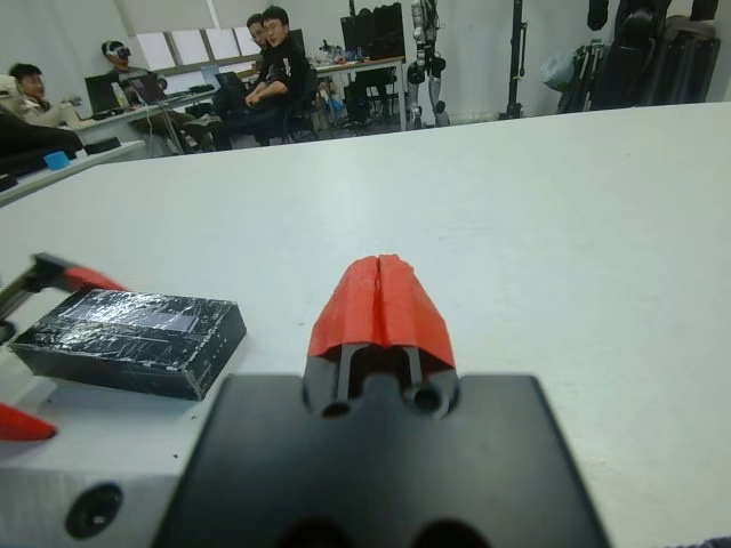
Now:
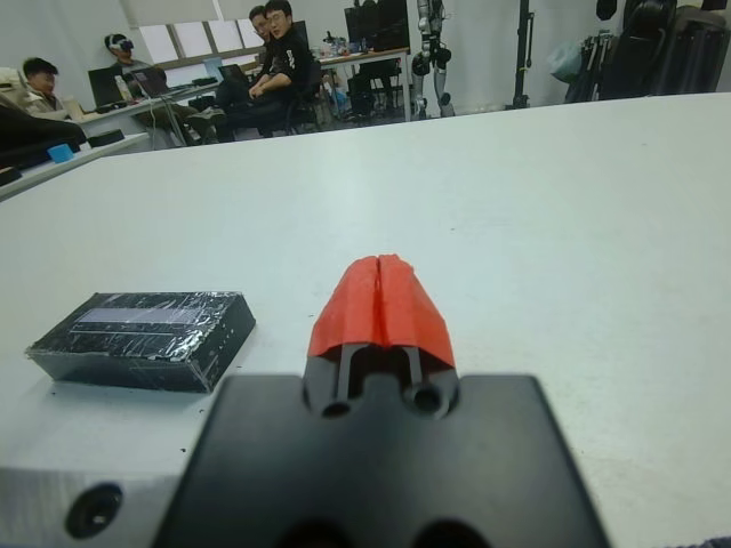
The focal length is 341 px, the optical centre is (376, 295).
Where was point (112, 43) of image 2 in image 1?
[109, 50]
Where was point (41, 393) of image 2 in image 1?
[37, 400]
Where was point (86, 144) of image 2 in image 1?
[82, 151]
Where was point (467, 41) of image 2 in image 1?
[462, 50]
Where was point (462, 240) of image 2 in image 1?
[450, 249]
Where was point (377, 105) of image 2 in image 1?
[373, 113]
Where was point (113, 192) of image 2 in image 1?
[109, 200]
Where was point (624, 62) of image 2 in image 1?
[615, 71]
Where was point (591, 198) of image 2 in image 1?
[576, 208]
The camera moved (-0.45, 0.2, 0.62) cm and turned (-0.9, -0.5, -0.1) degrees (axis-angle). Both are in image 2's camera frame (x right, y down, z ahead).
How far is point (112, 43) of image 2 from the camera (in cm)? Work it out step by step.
In image 1: (109, 50)
Lens distortion: too large to triangulate
Depth ≈ 260.7 cm
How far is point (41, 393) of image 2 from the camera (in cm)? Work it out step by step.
In image 1: (37, 400)
Lens distortion: too large to triangulate
Depth ≈ 19.0 cm
